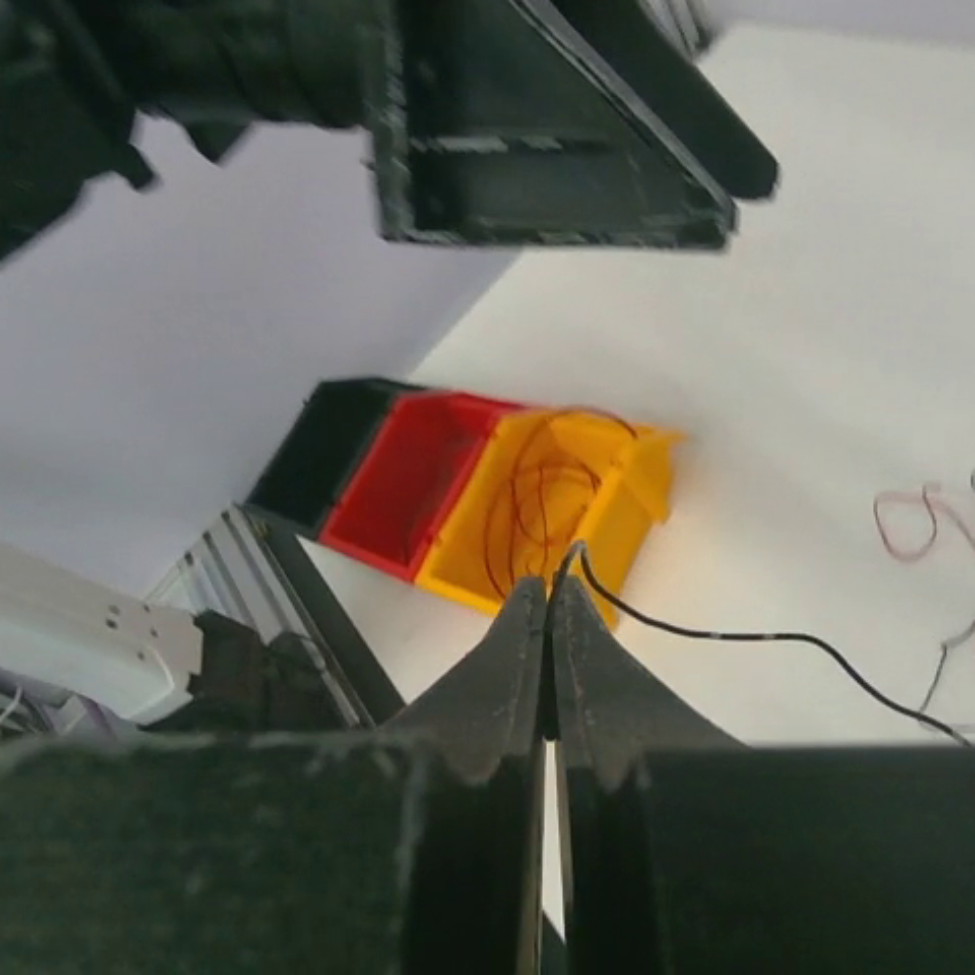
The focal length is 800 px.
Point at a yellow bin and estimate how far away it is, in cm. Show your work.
Pixel: (561, 476)
Edges: (476, 471), (634, 555)
Span in the image = sqrt((634 - 476)^2 + (555 - 471)^2) = 179 px
Real span: about 12.8 cm
Depth = focal length * real span / span in the image = 800 * 12.8 / 179 = 57.2 cm
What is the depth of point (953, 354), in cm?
52.0
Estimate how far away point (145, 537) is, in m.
0.821
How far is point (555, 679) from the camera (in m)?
0.097
